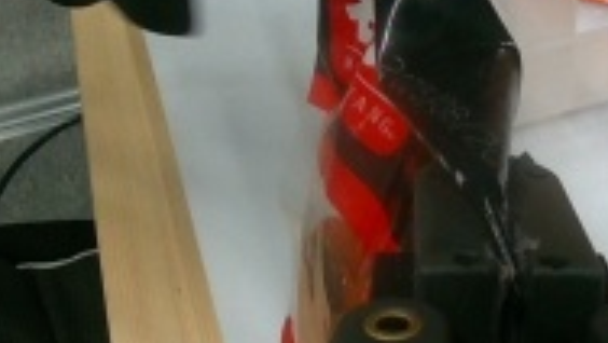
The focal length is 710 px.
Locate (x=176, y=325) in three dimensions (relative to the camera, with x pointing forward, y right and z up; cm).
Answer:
(27.3, -4.7, -5.8)

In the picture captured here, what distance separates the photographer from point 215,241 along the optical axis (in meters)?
0.286

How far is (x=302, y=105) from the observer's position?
1.090ft

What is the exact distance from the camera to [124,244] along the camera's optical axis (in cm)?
31.5

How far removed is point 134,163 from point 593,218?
0.698 ft

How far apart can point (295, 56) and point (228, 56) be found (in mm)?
35

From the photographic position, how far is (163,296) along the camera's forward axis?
286 mm

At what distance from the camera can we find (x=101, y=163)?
1.169 feet

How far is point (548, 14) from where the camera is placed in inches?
10.81

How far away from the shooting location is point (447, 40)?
0.320ft

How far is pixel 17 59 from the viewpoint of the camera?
149.5cm

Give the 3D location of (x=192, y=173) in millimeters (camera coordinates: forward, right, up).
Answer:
(313, -46, -1)

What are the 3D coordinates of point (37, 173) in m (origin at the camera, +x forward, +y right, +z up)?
(1.270, -0.444, -0.004)

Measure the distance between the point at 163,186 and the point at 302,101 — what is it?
74 mm

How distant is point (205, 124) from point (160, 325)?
3.91 inches

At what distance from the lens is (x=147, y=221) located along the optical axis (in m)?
0.323
